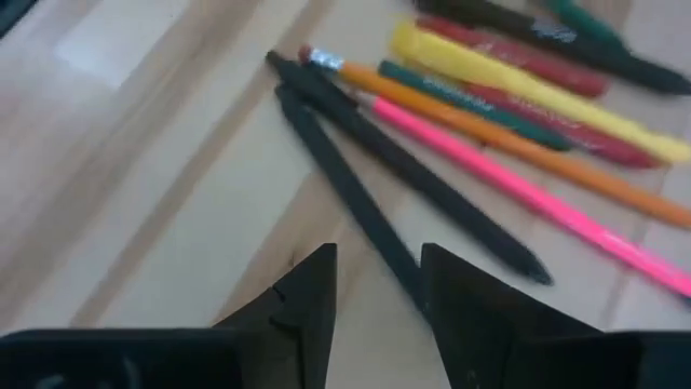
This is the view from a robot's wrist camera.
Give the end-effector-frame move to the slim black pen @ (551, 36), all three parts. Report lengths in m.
0.081 right, 0.068 up, 0.076 forward
